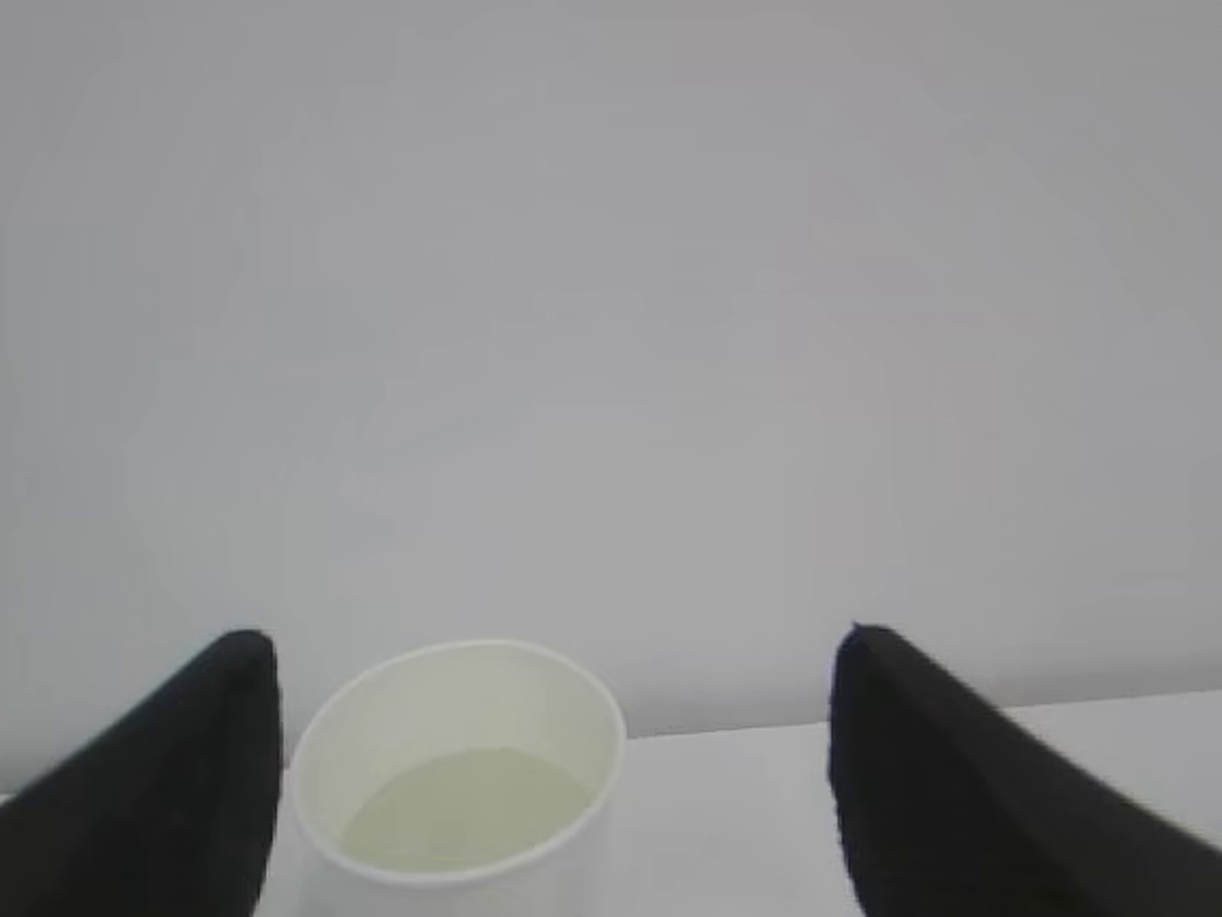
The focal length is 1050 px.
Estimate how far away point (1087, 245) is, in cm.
38.4
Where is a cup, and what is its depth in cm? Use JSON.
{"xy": [518, 915], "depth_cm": 24.2}
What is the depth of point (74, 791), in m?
0.084
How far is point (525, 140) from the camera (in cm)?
35.0
